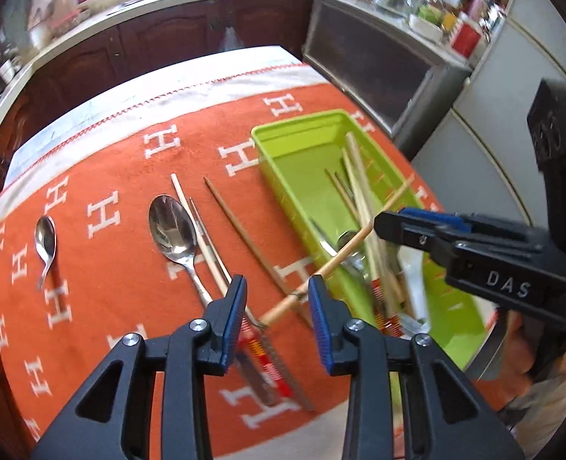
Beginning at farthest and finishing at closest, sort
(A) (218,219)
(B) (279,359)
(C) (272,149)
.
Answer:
(C) (272,149) → (A) (218,219) → (B) (279,359)

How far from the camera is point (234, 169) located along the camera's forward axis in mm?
240

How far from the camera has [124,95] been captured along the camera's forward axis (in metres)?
0.284

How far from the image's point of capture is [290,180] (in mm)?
240

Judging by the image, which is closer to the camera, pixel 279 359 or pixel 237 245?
pixel 279 359

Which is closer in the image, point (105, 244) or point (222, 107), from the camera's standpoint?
point (105, 244)

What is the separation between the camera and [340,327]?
3.06 inches

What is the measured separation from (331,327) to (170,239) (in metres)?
0.161

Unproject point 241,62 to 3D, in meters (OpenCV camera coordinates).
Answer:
(-0.076, -0.315, 0.349)

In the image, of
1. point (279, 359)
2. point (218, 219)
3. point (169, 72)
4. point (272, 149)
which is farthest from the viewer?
point (169, 72)

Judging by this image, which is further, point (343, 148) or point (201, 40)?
point (201, 40)

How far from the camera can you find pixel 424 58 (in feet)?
1.318

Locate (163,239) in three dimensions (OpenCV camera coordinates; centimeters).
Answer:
(-10.4, 0.9, 18.4)

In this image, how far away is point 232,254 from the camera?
203mm

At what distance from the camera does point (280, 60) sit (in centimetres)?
37.0

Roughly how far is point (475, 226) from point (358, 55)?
30.23 inches

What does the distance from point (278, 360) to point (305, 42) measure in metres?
1.151

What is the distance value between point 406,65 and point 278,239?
648mm

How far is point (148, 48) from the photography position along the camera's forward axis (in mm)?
515

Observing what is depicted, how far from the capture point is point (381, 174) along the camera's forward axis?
228 mm

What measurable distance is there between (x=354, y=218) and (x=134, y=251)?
22.3 centimetres

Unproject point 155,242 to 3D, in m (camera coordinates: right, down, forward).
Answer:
(-0.113, 0.012, 0.185)

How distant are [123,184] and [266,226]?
172mm
